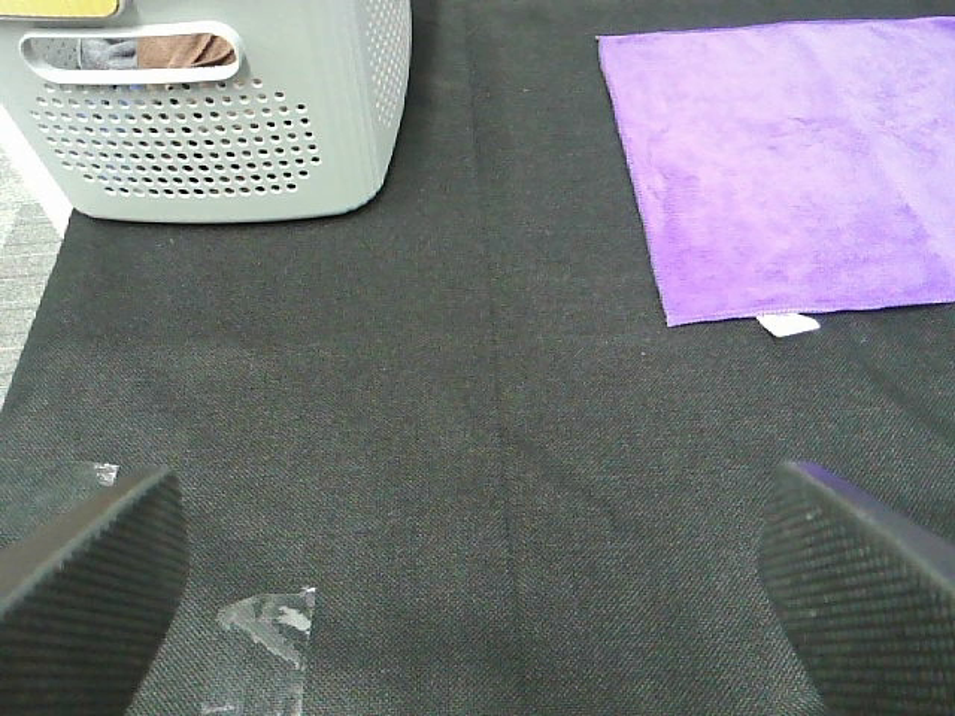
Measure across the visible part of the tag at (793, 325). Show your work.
Real span ~ 2.7 cm
Endpoints: (761, 325), (819, 325)
Span in the image = 819 - 761 = 58 px
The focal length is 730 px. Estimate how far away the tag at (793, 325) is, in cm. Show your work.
Distance from the camera = focal length * real span / span in the image = 730 * 2.7 / 58 = 34.0 cm
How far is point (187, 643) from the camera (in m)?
0.275
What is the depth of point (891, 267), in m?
0.382
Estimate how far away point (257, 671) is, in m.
0.268
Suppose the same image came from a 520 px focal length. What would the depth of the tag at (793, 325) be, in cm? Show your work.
Distance from the camera = focal length * real span / span in the image = 520 * 2.7 / 58 = 24.2 cm
